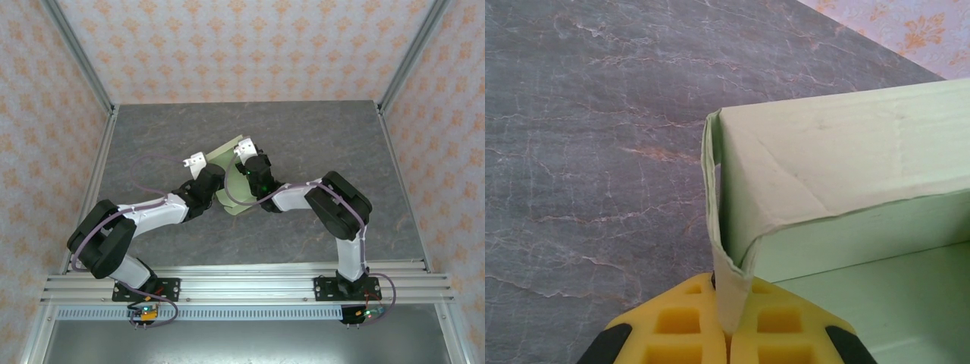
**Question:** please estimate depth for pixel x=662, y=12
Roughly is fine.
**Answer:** Roughly 0.29m.

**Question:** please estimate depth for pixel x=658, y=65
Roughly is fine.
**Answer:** Roughly 0.26m.

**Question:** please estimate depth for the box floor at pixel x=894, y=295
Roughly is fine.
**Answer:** Roughly 0.14m.

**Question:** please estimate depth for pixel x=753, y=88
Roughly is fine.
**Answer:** Roughly 0.29m.

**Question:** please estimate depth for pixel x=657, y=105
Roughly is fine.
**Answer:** Roughly 0.24m.

